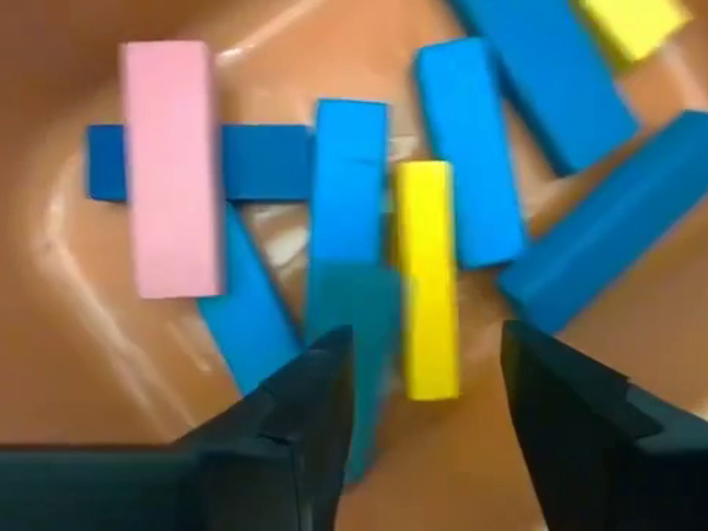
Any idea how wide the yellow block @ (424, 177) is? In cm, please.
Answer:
1.5 cm
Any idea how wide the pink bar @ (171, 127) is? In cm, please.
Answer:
2.5 cm
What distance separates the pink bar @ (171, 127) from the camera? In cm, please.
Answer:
13.7 cm
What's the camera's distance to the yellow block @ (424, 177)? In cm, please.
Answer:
14.6 cm
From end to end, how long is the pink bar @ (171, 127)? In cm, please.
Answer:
7.3 cm
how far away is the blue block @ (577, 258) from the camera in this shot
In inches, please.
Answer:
6.0 in
